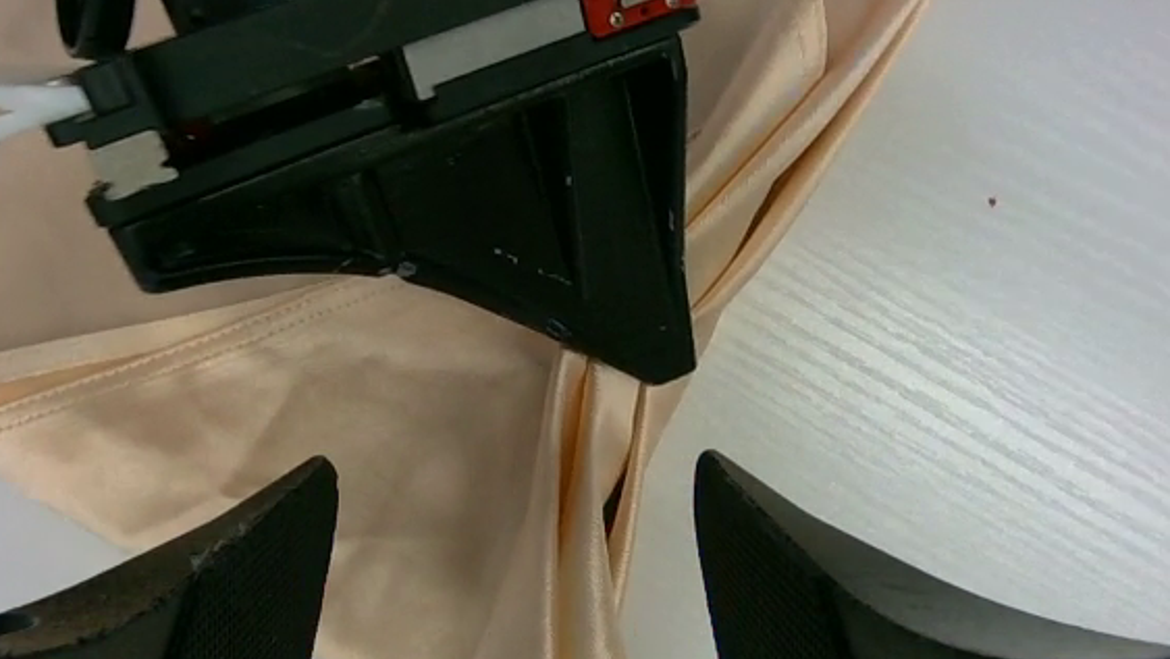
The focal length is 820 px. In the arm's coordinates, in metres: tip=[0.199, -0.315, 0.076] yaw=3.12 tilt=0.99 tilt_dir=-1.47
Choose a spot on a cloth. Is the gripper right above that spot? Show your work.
Cloth: at (134, 408)
Where the gripper would land: (546, 467)
Offset right in the image ≈ -0.119 m
Offset up in the image ≈ 0.017 m
Image right, in the arm's axes = (cos(yaw), sin(yaw)) = (cos(3.12), sin(3.12)) = (-1.000, 0.022)
Image up, in the arm's axes = (-sin(yaw), cos(yaw)) = (-0.022, -1.000)
Move = offset right · image right + offset up · image up = -0.119 · (-1.000, 0.022) + 0.017 · (-0.022, -1.000) = (0.119, -0.020) m
Goal = tip + move = (0.199, -0.315) + (0.119, -0.020) = (0.318, -0.335) m
Length of the move = √(0.119² + (-0.020)²) = 0.121 m
Lined up (within 0.02 m)? 0.121 ≥ 0.02, so no
